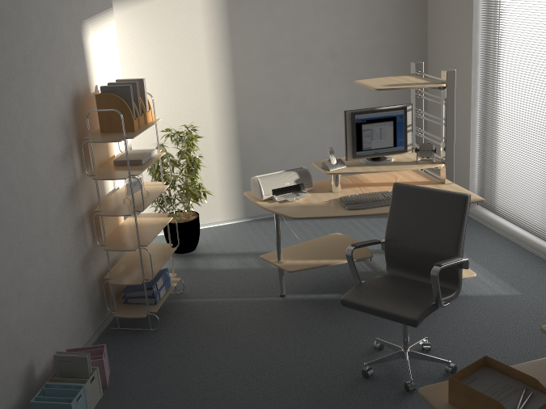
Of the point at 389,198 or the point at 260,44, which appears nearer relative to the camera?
the point at 389,198

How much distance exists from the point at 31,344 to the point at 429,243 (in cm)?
239

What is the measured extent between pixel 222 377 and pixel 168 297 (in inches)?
49.3

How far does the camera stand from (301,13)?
6.51 metres

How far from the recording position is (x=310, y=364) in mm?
4460

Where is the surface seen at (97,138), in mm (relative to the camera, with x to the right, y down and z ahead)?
(-1132, -425, 4602)

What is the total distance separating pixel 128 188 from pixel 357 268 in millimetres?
1969

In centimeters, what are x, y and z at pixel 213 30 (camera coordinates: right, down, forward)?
(-53, -154, 633)

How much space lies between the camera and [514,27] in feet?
18.8

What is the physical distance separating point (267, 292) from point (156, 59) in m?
2.32

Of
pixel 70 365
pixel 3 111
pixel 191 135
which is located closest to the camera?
pixel 3 111

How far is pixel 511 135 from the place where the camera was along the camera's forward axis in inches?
235

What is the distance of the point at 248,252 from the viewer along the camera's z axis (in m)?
6.20

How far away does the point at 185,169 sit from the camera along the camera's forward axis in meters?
6.12

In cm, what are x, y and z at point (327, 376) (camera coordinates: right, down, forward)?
(32, 103, 432)

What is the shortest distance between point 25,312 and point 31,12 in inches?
68.1

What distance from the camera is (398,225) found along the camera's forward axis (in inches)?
171

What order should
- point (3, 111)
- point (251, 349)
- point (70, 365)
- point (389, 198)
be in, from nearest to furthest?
point (3, 111)
point (70, 365)
point (251, 349)
point (389, 198)

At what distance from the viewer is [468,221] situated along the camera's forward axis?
654 cm

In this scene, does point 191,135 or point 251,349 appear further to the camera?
point 191,135

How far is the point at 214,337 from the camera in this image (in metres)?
4.85

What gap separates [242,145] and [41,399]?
11.0ft
